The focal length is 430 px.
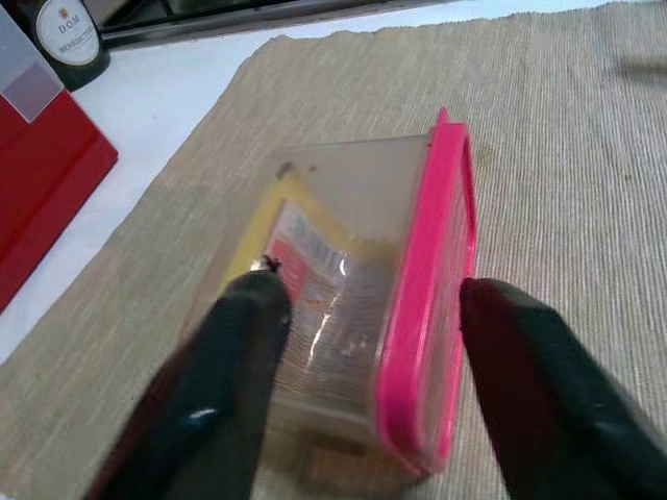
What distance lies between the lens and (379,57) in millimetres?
293

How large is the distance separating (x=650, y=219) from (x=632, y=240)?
14 millimetres

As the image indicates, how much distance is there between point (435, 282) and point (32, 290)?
249mm

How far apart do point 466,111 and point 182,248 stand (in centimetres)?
17.5

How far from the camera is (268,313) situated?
83 mm

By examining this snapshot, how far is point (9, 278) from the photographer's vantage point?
0.23m

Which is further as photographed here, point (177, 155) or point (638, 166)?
point (177, 155)

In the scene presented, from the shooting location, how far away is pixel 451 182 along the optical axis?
0.12m

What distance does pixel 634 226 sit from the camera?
6.75 inches

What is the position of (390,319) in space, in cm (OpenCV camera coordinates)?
(1.3, 1.6, 10.1)

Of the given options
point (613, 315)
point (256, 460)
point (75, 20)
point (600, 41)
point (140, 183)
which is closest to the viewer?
point (256, 460)

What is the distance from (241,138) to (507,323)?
239mm

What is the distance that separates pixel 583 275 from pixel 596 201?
0.04m

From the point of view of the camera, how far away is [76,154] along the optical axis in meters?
0.27

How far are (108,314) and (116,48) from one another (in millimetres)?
354

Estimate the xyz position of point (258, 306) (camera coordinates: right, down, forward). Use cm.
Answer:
(-1.5, 1.0, 7.9)

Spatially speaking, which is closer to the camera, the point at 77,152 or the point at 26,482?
the point at 26,482

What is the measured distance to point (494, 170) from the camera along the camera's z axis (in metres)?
0.21

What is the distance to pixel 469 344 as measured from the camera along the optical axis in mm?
103

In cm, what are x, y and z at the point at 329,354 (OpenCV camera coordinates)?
(-0.3, 4.1, 16.7)

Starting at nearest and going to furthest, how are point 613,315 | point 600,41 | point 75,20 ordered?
point 613,315
point 600,41
point 75,20

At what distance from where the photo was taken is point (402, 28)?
0.31m

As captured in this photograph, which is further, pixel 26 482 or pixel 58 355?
pixel 58 355
